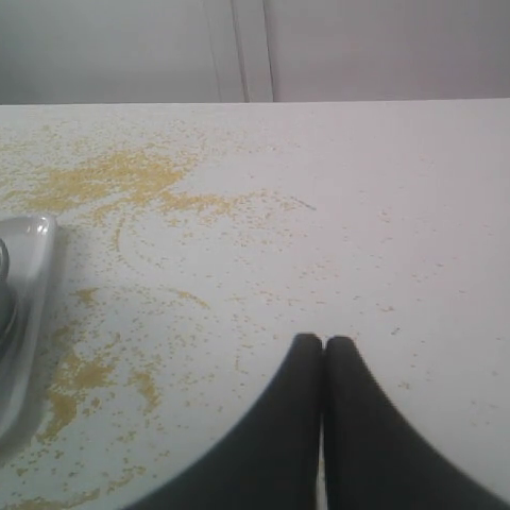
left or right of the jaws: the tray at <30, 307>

Left

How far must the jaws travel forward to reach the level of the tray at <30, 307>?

0.250 metres

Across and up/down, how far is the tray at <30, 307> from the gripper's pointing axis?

Left by 0.215 metres / down by 0.118 metres

